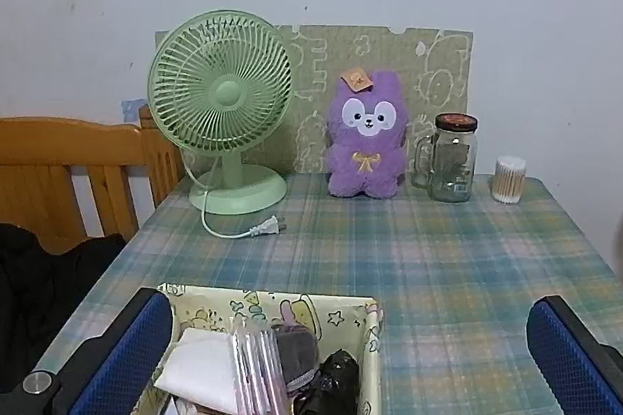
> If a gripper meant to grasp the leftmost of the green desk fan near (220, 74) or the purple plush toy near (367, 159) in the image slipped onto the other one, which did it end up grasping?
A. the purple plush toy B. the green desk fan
A
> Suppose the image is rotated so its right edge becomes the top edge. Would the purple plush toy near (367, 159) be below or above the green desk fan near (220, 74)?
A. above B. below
A
